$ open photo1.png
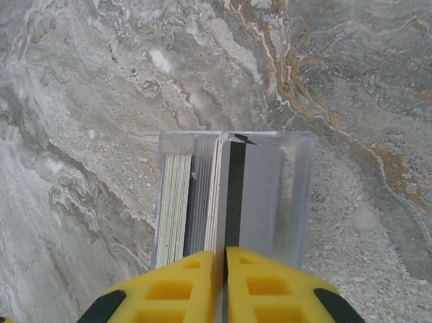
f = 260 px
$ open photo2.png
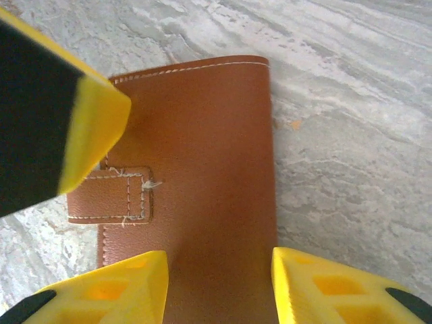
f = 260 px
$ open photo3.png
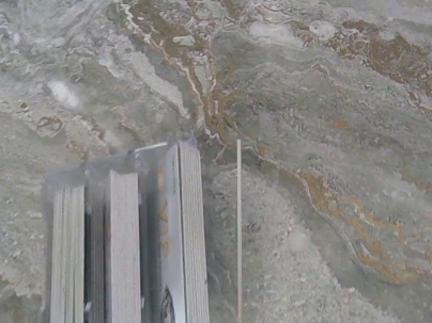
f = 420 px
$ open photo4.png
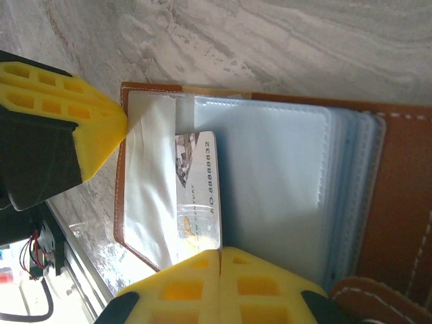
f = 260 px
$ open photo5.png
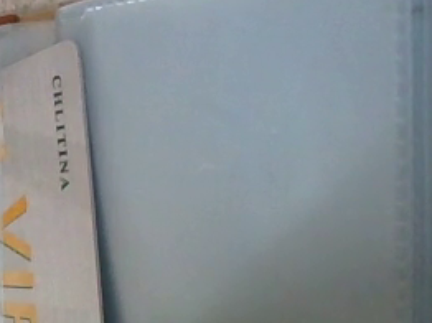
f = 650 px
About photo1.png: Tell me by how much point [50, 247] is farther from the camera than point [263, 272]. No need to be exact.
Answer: 246 mm.
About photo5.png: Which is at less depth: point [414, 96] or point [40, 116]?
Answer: Point [414, 96].
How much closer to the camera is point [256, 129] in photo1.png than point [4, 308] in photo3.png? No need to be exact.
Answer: 94 mm.
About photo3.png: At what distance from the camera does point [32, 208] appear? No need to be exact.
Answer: 294 mm.
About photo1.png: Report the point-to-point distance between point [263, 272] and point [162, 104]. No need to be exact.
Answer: 187 mm.
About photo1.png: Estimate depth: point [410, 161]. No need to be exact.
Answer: 139 mm.
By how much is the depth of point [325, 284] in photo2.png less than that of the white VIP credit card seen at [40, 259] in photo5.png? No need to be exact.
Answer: 31 mm.
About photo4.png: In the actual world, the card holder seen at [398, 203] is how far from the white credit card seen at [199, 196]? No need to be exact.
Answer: 63 mm.
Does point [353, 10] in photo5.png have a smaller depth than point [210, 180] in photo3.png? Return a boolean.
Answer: True
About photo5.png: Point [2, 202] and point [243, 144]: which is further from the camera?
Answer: Point [2, 202].
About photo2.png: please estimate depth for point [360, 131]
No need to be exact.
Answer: 102 mm.
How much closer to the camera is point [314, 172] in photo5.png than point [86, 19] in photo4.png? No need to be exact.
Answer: 108 mm.
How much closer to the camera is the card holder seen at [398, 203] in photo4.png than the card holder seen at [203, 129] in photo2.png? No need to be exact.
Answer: 38 mm.
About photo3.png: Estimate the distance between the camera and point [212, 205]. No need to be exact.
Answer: 258 mm.
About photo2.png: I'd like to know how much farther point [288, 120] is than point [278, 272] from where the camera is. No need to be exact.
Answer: 27 mm.
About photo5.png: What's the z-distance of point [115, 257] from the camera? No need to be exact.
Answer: 95 mm.
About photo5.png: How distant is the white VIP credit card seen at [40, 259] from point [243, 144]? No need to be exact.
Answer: 43 mm.
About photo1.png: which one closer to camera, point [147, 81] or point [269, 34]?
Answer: Point [269, 34].
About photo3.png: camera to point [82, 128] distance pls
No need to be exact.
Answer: 301 mm.
